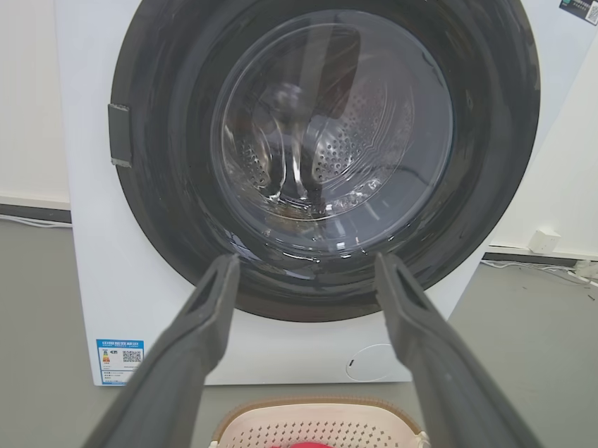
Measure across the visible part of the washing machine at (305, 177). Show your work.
Physical size: about 54.5 cm
Opposite edges: (69, 177), (522, 177)
Size in the image = 522 - 69 = 453 px
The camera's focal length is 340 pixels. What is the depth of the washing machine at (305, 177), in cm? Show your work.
Distance from the camera = focal length * physical size / size in the image = 340 * 54.5 / 453 = 40.9 cm
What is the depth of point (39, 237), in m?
0.852
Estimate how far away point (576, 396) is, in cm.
72.1
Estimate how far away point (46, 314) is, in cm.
65.7
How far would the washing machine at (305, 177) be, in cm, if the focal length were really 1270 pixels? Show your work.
Distance from the camera = focal length * physical size / size in the image = 1270 * 54.5 / 453 = 152.8 cm
